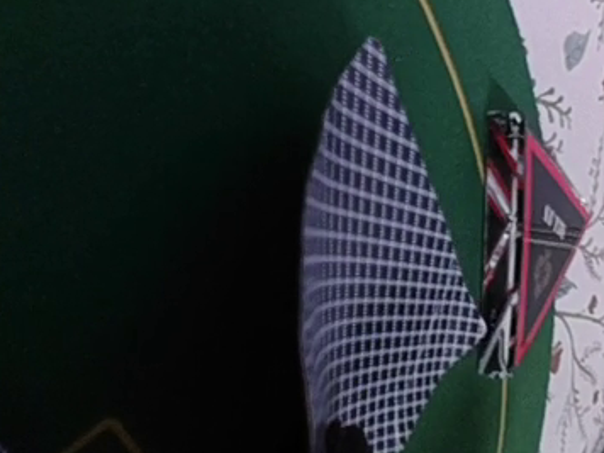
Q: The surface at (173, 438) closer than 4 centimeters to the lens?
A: No
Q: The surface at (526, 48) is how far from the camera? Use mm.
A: 151 millimeters
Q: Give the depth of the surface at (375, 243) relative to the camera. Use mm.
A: 96 millimeters
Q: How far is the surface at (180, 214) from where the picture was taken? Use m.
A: 0.080 meters
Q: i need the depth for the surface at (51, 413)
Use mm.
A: 69 millimeters
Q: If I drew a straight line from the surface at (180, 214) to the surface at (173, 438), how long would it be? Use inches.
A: 1.4 inches
